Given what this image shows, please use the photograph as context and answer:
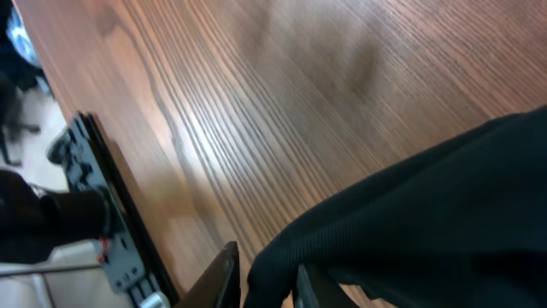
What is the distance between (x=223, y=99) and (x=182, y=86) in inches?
2.44

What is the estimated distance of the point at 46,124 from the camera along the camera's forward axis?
5.429 ft

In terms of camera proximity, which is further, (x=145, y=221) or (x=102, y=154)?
(x=102, y=154)

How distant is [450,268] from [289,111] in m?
0.173

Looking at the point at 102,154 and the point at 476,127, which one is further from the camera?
the point at 102,154

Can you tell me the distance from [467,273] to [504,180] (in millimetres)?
57

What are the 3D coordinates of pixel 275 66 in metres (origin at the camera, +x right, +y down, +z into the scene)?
(0.005, -0.085, 0.272)

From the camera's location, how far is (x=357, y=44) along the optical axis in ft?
0.784

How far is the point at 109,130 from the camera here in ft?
1.244

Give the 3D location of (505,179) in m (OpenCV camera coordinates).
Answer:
(0.132, 0.015, 0.155)

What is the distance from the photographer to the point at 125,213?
0.339 m

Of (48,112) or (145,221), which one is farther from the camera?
(48,112)

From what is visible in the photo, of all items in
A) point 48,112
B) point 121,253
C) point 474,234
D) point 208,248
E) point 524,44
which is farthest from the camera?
point 48,112

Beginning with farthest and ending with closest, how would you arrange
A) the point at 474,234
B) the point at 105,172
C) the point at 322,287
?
the point at 105,172
the point at 474,234
the point at 322,287

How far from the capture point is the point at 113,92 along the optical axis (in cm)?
37.8

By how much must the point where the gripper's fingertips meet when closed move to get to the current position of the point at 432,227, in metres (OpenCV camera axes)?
(0.089, 0.006, 0.057)

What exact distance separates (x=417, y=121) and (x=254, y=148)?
14.8 cm

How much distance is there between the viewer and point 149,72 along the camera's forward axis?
0.348 m

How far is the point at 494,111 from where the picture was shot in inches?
7.75

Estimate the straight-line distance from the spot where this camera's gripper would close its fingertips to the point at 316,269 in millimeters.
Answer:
27

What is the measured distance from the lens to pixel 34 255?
0.247m

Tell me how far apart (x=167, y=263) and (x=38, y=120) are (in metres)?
1.918

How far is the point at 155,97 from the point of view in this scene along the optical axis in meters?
0.343

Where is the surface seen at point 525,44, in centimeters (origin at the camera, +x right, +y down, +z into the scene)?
(17.6, -7.5, 19.0)

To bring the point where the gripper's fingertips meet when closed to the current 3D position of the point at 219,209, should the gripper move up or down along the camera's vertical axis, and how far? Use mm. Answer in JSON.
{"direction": "down", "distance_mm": 25}

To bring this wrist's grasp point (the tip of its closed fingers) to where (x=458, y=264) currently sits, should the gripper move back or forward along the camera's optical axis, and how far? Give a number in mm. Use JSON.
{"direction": "forward", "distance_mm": 62}

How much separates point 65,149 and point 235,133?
10.75 inches
